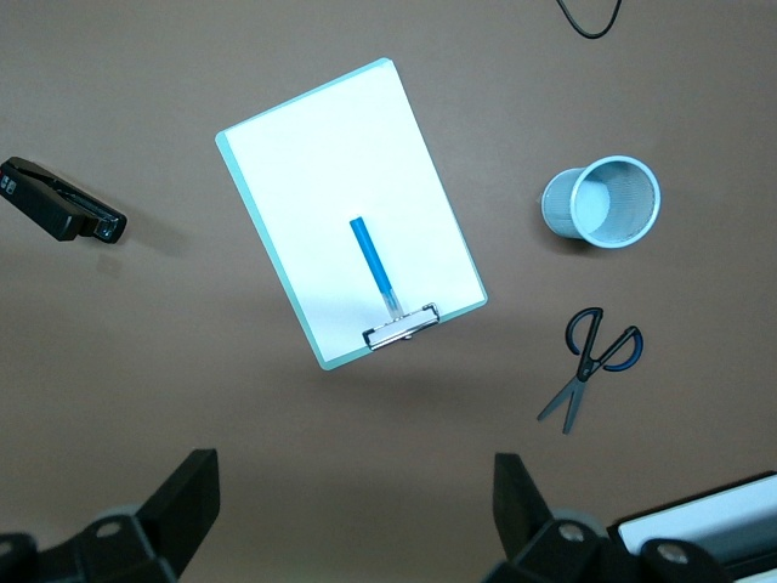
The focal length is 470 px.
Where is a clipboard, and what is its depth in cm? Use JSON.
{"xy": [338, 154], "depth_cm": 54.5}
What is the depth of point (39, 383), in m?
0.587
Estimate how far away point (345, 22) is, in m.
0.526
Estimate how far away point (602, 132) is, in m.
0.541
